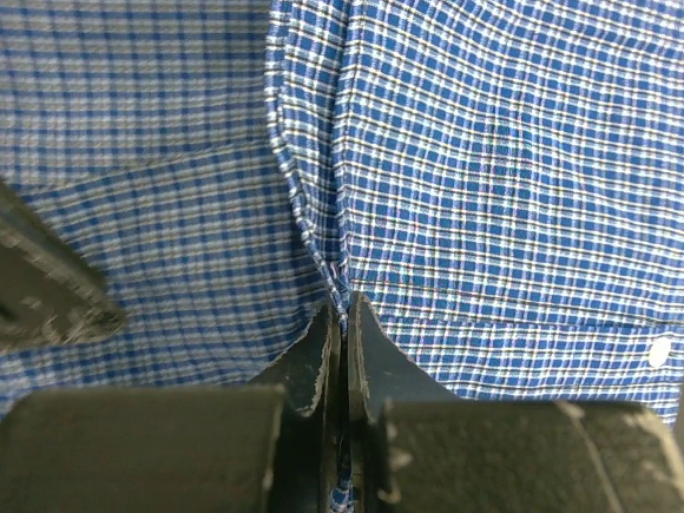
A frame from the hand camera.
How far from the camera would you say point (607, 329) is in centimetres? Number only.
19.4
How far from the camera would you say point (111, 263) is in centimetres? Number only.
17.6
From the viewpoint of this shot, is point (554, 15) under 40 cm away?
yes
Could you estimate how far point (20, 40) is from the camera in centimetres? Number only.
16.6
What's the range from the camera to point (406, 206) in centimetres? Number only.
17.7
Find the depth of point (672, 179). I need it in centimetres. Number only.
19.7
